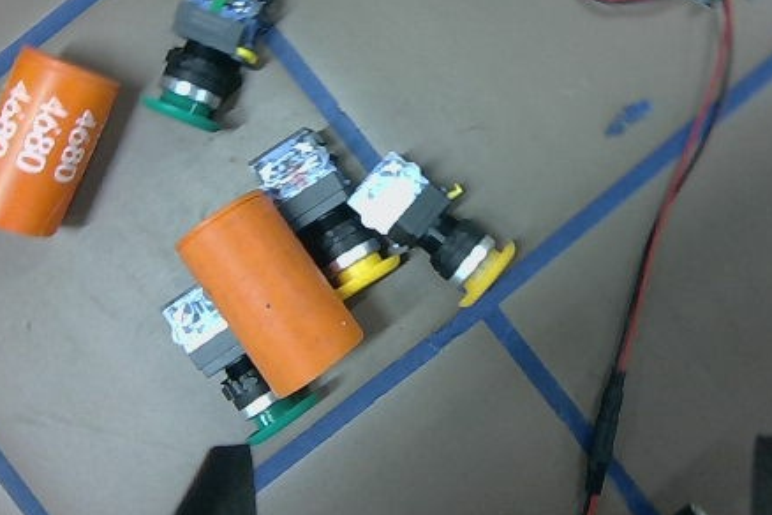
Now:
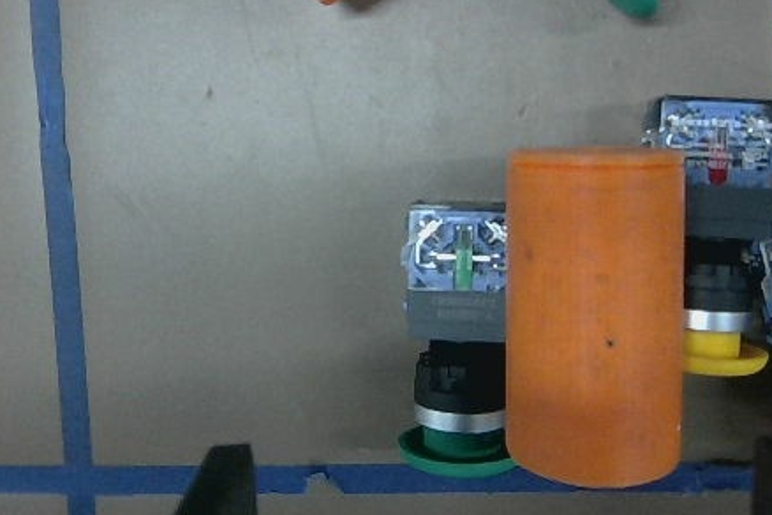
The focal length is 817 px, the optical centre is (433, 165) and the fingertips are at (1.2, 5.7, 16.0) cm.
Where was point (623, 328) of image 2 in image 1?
[270, 294]
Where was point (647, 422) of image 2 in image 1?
[316, 331]
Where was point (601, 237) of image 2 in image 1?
[234, 256]
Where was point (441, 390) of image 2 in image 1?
[248, 390]
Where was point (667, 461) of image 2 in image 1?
[344, 342]
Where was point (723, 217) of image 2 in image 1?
[319, 202]
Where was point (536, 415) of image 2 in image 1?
[266, 365]
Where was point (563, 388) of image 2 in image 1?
[266, 343]
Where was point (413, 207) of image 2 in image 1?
[165, 309]
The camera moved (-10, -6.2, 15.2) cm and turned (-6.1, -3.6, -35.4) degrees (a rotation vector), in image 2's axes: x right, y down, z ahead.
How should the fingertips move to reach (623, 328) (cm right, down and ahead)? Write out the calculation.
Same point in image 1: (270, 294)
Lens distortion: small
Corrected for the turn = (270, 294) rotated by (6.1, 3.6, 35.4) degrees = (302, 110)
Shift in x = 302 − 623 = -321 px
Pixels from centre = 302 − 433 = -131 px
Depth = (focal length × move right − pixels from centre × move ahead) / shift = (817 × (-10) − (-131) × 15.2) / (-321) = (-8170 − (-1991.2)) / (-321) = -6178.8 / (-321) = 19.2 cm
Right of the camera = (x − centre x) × depth / focal length = (623 − 433) × 19.2 / 817 = 4.5 cm
Down from the camera = (y − centre y) × depth / focal length = (328 − 165) × 19.2 / 817 = 3.8 cm
Offset = (right, down, depth) − fingertips = (4.5, 3.8, 19.2) − (1.2, 5.7, 16.0) = (3.3, -1.9, 3.2) cm
If I closed now, would that point be between the fingertips? no
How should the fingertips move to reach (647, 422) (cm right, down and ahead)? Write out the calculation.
Same point in image 1: (316, 331)
Lens distortion: small
Corrected for the turn = (316, 331) rotated by (6.1, 3.6, 35.4) degrees = (319, 165)
Shift in x = 319 − 647 = -328 px
Pixels from centre = 319 − 433 = -114 px
Depth = (focal length × move right − pixels from centre × move ahead) / shift = (817 × (-10) − (-114) × 15.2) / (-328) = (-8170 − (-1732.8)) / (-328) = -6437.2 / (-328) = 19.6 cm
Right of the camera = (x − centre x) × depth / focal length = (647 − 433) × 19.6 / 817 = 5.1 cm
Down from the camera = (y − centre y) × depth / focal length = (422 − 165) × 19.6 / 817 = 6.2 cm
Offset = (right, down, depth) − fingertips = (5.1, 6.2, 19.6) − (1.2, 5.7, 16.0) = (3.9, 0.5, 3.6) cm
If I closed now, would that point be between the fingertips? no
